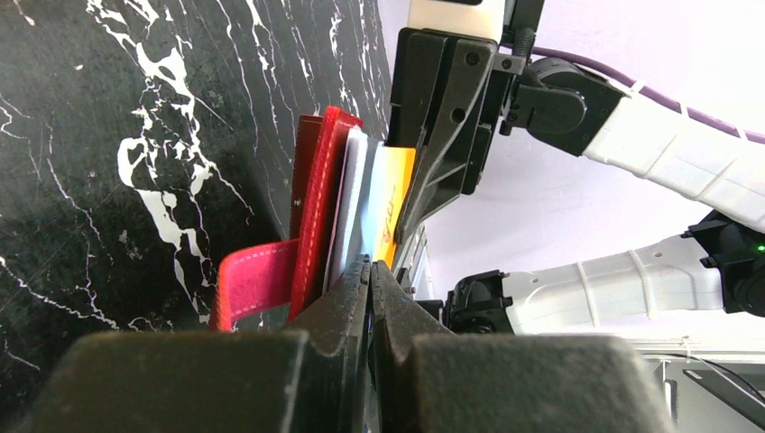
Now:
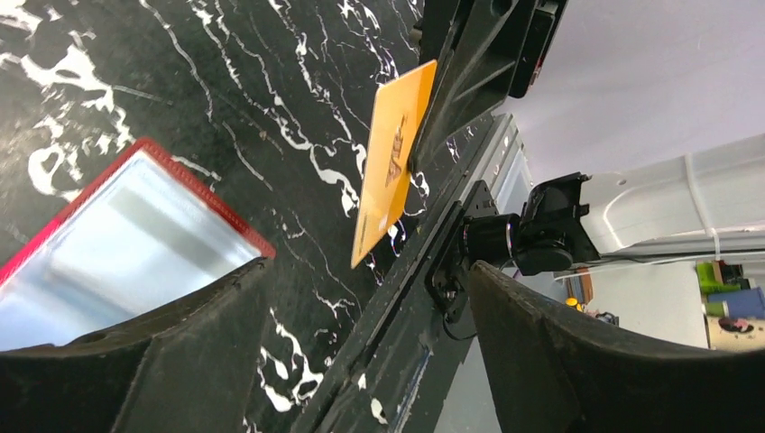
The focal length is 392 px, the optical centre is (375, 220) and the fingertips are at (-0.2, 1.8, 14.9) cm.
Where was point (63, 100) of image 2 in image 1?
[159, 95]
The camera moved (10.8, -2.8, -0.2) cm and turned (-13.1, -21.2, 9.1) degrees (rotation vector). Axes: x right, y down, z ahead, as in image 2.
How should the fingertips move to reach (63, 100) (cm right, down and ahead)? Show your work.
Same point in image 1: (159, 95)
Lens distortion: small
Without the rotation = (159, 95) rotated by (13.1, 21.2, -9.1) degrees = (289, 36)
Shift in x = 289 − 63 = 226 px
Pixels from centre = 289 − 375 = -86 px
Depth = (focal length × move right − pixels from centre × move ahead) ÷ shift = (392 × 10.8 − (-86) × (-0.2)) ÷ 226 = (4233.6 − 17.2) ÷ 226 = 4216.4 ÷ 226 = 18.7 cm
Right of the camera ≈ -15.2 cm
Down from the camera ≈ -5.8 cm
From the fingertips = (right, down, depth) − fingertips = (-15.2, -5.8, 18.7) − (-0.2, 1.8, 14.9) = (-15.0, -7.6, 3.8) cm
Would closing now pinch that exact spot? no
